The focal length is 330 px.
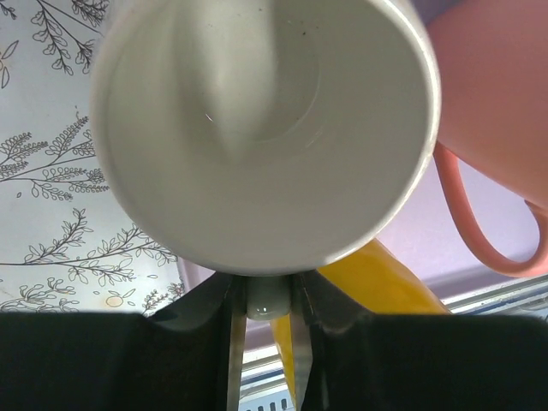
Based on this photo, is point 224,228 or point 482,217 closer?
point 224,228

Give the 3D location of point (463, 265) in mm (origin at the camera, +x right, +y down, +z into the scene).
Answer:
(152, 44, 267)

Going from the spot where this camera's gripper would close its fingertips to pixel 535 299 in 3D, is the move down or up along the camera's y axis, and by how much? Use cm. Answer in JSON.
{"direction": "down", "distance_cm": 7.2}

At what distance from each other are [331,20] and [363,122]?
3.2cm

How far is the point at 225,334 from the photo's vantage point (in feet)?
0.279

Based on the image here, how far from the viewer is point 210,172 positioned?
0.388ft

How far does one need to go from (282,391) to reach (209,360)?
10.19 inches

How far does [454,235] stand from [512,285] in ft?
0.398

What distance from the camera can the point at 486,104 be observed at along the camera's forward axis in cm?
11.7

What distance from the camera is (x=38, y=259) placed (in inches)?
6.69

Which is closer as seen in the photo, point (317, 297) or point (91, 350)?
point (91, 350)

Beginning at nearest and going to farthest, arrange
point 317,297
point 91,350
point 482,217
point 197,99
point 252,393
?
point 91,350 < point 317,297 < point 197,99 < point 482,217 < point 252,393

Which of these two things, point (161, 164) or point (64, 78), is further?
point (64, 78)

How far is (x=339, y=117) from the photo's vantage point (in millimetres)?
118

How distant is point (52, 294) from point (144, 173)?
0.453 feet

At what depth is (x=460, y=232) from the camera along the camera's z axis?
0.535 feet

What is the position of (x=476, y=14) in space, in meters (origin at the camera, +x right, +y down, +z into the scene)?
(0.082, -0.081, 0.135)

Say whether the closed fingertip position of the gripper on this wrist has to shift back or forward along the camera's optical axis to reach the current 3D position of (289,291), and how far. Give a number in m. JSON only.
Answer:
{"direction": "back", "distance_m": 0.028}

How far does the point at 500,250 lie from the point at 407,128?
9.36 inches

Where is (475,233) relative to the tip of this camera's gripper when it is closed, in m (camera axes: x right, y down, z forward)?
(0.100, -0.007, 0.009)

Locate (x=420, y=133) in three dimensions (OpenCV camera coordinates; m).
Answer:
(0.040, -0.021, 0.090)

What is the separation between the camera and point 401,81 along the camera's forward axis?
9.1 centimetres

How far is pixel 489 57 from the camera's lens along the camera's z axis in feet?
0.388

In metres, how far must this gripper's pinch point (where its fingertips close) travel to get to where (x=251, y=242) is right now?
0.049

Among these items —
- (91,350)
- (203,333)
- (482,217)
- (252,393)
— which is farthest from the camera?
(252,393)

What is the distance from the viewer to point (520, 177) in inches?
4.35
